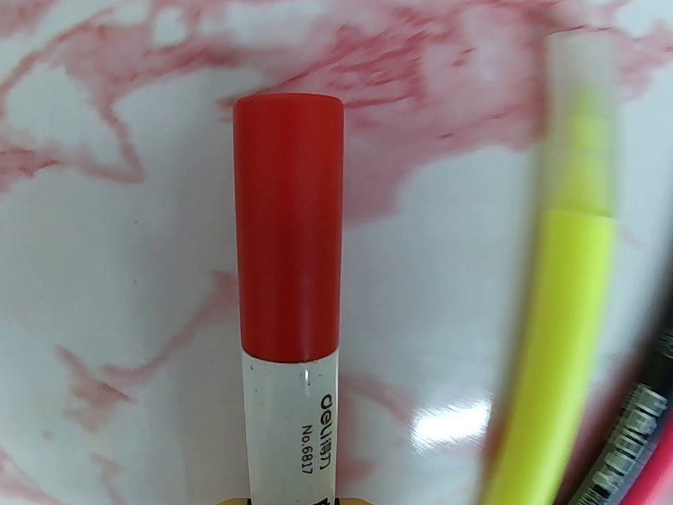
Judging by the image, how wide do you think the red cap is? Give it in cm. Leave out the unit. 1.5
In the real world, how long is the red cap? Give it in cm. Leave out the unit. 3.7
